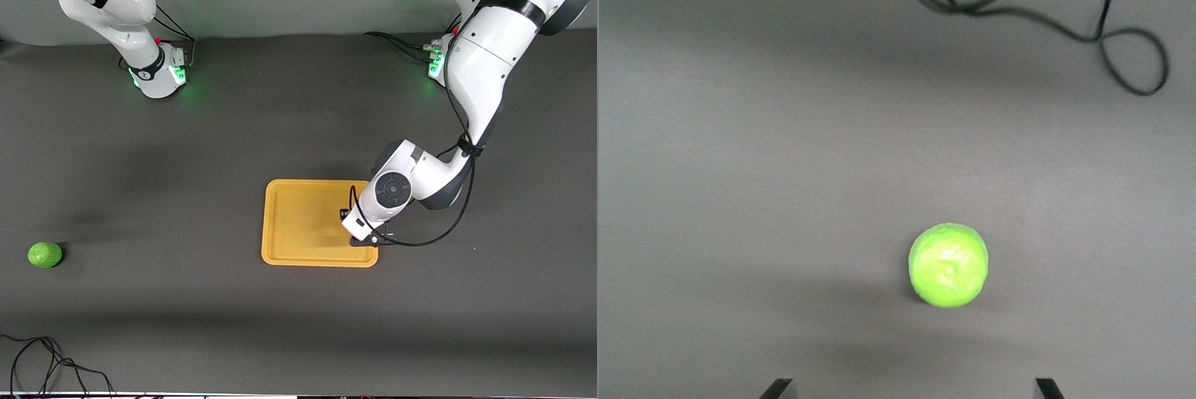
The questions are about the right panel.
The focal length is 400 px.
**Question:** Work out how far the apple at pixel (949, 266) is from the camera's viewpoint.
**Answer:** 32.4 cm

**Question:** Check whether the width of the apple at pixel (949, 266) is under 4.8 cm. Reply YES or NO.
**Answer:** NO

